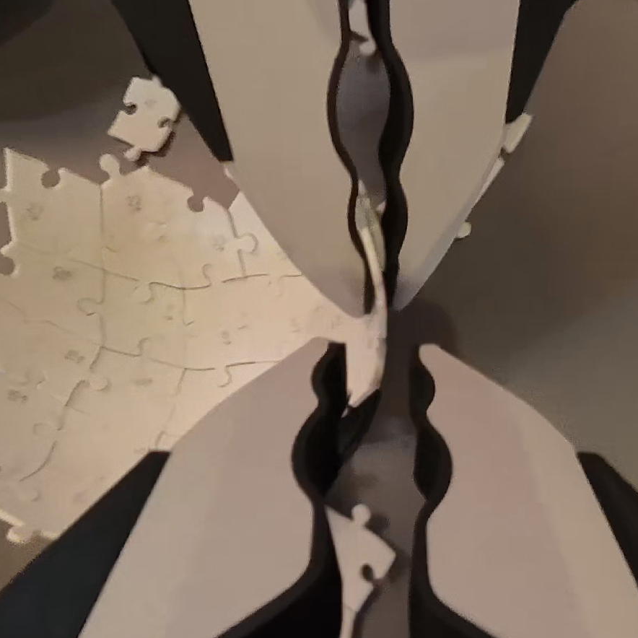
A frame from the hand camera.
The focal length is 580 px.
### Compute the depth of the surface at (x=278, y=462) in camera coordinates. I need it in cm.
8.9

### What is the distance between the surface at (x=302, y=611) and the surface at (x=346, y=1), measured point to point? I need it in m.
0.104

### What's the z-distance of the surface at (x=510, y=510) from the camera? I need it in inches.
3.0

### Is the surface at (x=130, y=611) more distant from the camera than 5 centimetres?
Yes

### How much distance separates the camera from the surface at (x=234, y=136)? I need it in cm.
12.5

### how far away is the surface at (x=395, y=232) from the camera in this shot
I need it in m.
0.144

